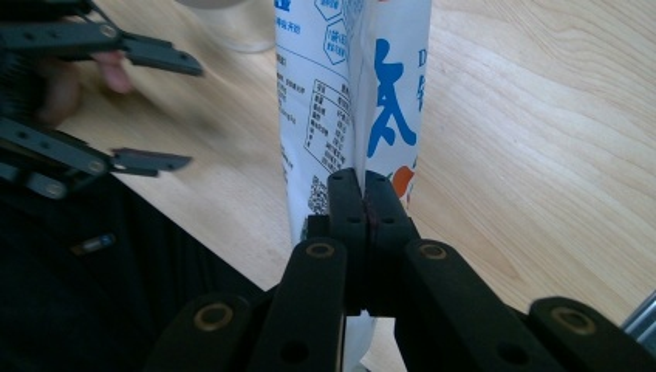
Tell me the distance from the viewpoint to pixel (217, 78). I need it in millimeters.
250 millimeters.

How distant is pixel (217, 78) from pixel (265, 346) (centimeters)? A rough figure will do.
24 centimeters.

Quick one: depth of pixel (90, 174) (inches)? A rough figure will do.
7 inches.

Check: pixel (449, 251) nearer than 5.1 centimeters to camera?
No.

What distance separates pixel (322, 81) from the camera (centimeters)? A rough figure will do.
13 centimeters.

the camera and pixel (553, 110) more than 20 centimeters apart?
Yes.

